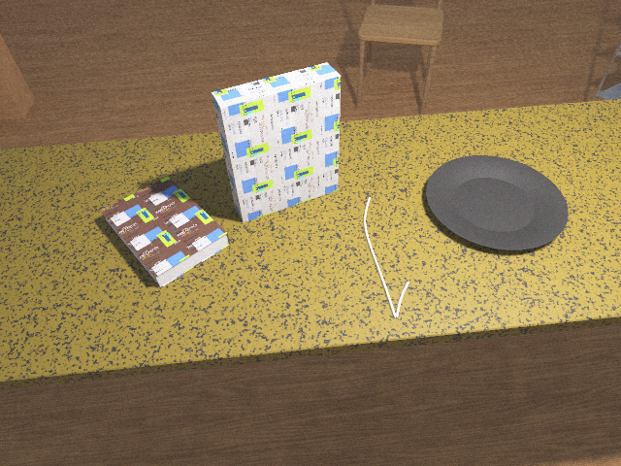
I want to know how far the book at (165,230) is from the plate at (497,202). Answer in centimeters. roughly 65.1 centimeters
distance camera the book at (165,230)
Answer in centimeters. roughly 85.2 centimeters
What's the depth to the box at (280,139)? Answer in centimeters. roughly 80.4 centimeters
